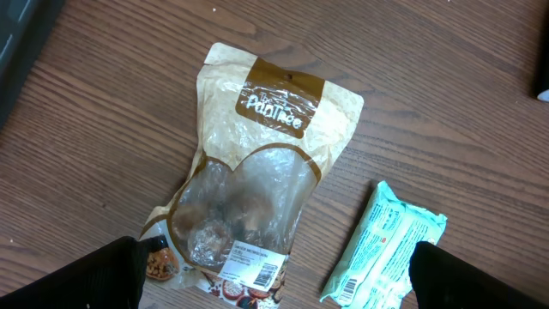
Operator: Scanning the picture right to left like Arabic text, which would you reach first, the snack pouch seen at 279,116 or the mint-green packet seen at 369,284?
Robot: the mint-green packet
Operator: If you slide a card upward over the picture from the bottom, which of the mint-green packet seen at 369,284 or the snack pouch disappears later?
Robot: the snack pouch
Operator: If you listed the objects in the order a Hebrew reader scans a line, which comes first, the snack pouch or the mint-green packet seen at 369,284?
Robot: the mint-green packet
